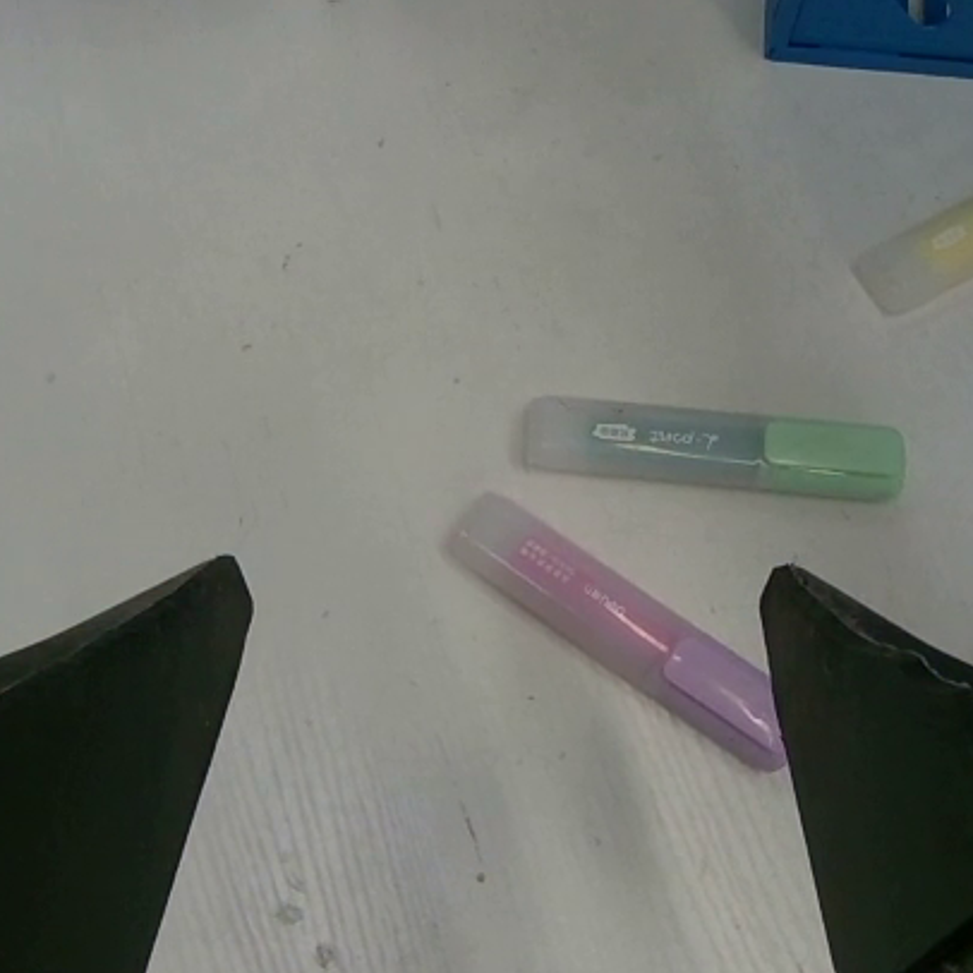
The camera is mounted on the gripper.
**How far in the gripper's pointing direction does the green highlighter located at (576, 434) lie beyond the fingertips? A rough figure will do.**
Still 12cm.

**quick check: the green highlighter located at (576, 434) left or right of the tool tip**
I'd say right.

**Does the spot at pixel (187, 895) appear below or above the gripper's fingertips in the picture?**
In the picture, the spot at pixel (187, 895) is below the gripper's fingertips.

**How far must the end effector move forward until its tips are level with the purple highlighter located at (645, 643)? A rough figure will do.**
About 5cm.

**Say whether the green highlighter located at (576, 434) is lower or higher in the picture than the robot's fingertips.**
The green highlighter located at (576, 434) is higher in the picture.

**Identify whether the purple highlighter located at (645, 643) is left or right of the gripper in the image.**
Pretty sure it's right.

